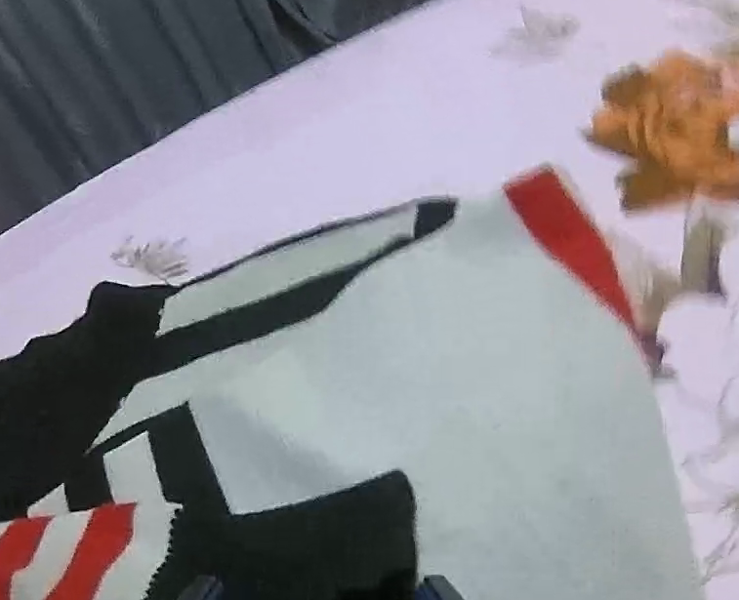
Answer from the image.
From the lens, the point at (x=383, y=99) is about 0.368 m away.
The point at (x=326, y=90) is more remote from the camera than the point at (x=23, y=385) by 0.106 m.
The depth of the point at (x=10, y=197) is 1.444 m.
In camera coordinates, the point at (x=583, y=109) has a depth of 0.295 m.
The camera's distance to the point at (x=605, y=397) comes out to 0.173 m.
